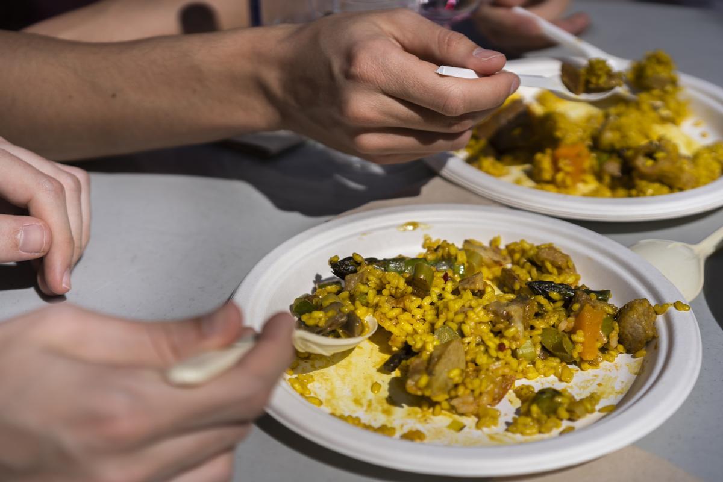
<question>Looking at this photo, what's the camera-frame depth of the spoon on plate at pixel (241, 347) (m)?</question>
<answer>Roughly 0.448 m.</answer>
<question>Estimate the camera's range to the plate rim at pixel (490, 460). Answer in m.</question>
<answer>0.511 m or so.</answer>
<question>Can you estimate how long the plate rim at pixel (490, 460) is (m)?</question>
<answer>I make the plate rim at pixel (490, 460) about 0.252 m.</answer>
